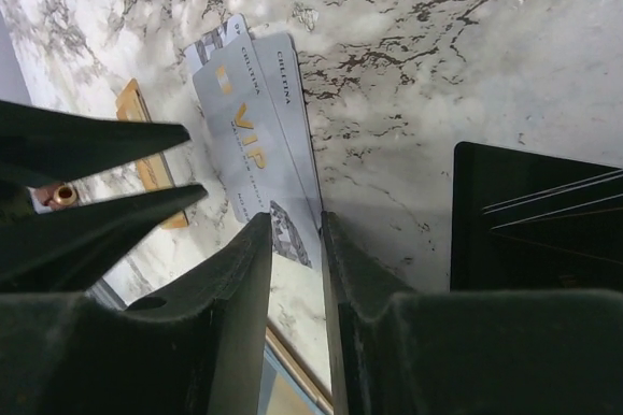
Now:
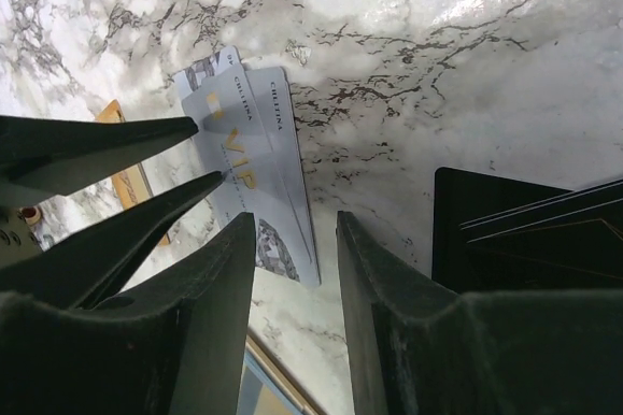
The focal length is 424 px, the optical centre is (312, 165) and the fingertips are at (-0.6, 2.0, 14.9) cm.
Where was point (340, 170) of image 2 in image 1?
[351, 147]
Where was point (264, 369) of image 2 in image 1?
[278, 357]
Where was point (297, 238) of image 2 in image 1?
[308, 221]
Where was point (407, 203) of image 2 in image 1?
[423, 184]
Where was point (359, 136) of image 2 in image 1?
[371, 108]
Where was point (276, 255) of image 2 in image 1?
[288, 239]
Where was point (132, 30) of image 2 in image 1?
[146, 4]
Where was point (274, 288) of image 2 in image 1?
[288, 274]
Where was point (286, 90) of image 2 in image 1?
[294, 60]
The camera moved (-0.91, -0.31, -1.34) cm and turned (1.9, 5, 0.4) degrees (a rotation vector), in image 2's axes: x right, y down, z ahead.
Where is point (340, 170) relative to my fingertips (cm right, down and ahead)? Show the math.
Match in image 1: (351, 147)
Lens distortion: small
With the camera's turn undone = (351, 147) rotated by (-1.9, -5, -0.4) degrees = (314, 161)
Disparity in x = 314 - 340 = -26 px
Pixels from centre = 314 - 312 = 2 px
Depth = (focal length · move right - pixels from centre · move ahead) / disparity = (424 · (-0.91) - 2 · (-1.34)) / (-26) = (-385.84 - (-2.68)) / (-26) = -383.16 / (-26) = 14.7 cm
Right of the camera = (x - centre x) · depth / focal length = (340 - 312) · 14.7 / 424 = 1.0 cm
Down from the camera = (y - centre y) · depth / focal length = (170 - 165) · 14.7 / 424 = 0.2 cm
From the fingertips = (right, down, depth) - fingertips = (1.0, 0.2, 14.7) - (-0.6, 2.0, 14.9) = (1.6, -1.8, -0.2) cm
Between the fingers? maybe
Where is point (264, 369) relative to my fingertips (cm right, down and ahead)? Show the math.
Match in image 1: (278, 357)
Lens distortion: small
With the camera's turn undone = (278, 357) rotated by (-1.9, -5, -0.4) degrees = (241, 377)
Disparity in x = 241 - 264 = -23 px
Pixels from centre = 241 - 312 = -71 px
Depth = (focal length · move right - pixels from centre · move ahead) / disparity = (424 · (-0.91) - (-71) · (-1.34)) / (-23) = (-385.84 - 95.14) / (-23) = -480.98 / (-23) = 20.9 cm
Right of the camera = (x - centre x) · depth / focal length = (264 - 312) · 20.9 / 424 = -2.4 cm
Down from the camera = (y - centre y) · depth / focal length = (369 - 165) · 20.9 / 424 = 10.1 cm
From the fingertips = (right, down, depth) - fingertips = (-2.4, 10.1, 20.9) - (-0.6, 2.0, 14.9) = (-1.8, 8.1, 6.0) cm
Between the fingers? no
